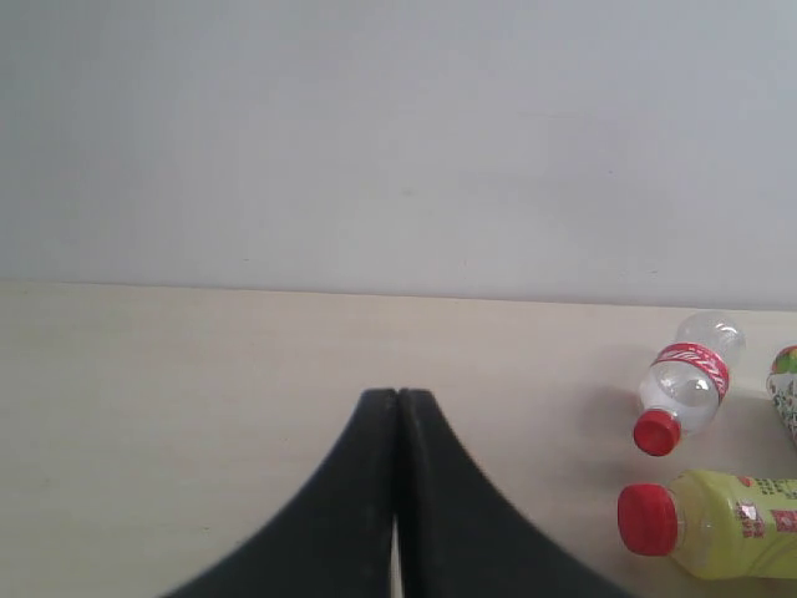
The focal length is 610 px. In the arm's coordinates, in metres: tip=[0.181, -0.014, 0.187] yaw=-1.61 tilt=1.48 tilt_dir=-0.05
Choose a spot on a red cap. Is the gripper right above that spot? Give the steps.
Red cap: at (648, 520)
Going straight down, the gripper lands: below the image
Error right in the image: about 0.170 m
Error up in the image: about 0.176 m
Image right, in the arm's axes = (cos(yaw), sin(yaw)) = (cos(-1.61), sin(-1.61)) = (-0.039, -0.999)
Image up, in the arm's axes = (-sin(yaw), cos(yaw)) = (0.999, -0.039)
Move = error right * image right + error up * image up = 0.170 * (-0.039, -0.999) + 0.176 * (0.999, -0.039) = (0.169, -0.177) m
New position = tip + move = (0.181, -0.014) + (0.169, -0.177) = (0.350, -0.191) m
Distance to move = sqrt(0.169^2 + (-0.177)^2) = 0.245 m
Lined up (within 0.02 m)? 0.245 >= 0.02, so no
